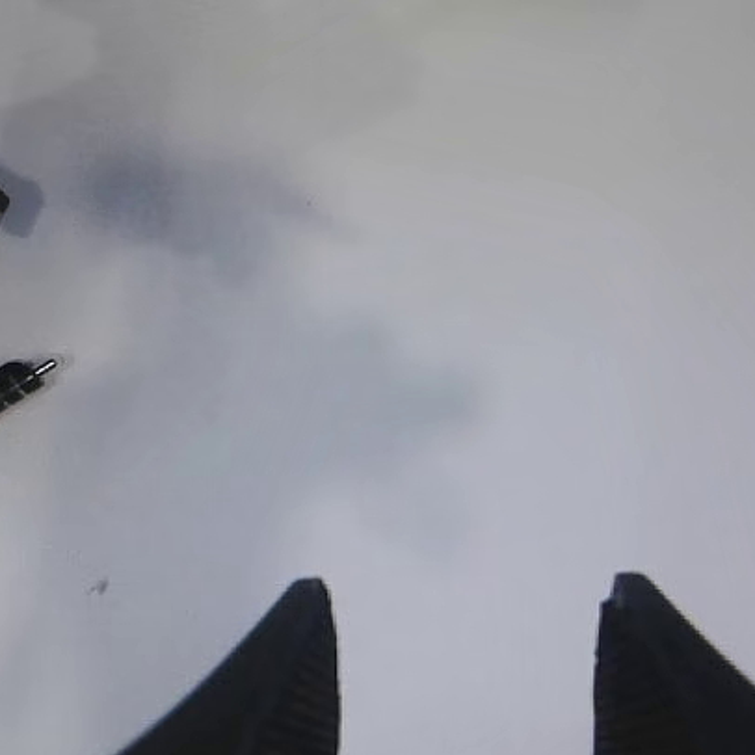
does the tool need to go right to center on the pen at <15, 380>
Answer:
no
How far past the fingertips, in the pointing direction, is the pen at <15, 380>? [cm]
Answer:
Ignoring sideways offset, the pen at <15, 380> is ahead of the fingertips along the tool axis by 25.8 cm.
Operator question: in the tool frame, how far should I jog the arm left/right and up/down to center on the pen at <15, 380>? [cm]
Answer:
To line the gripper up with the pen at <15, 380> in its own frame, it should move 18.1 cm left and 7.3 cm down.
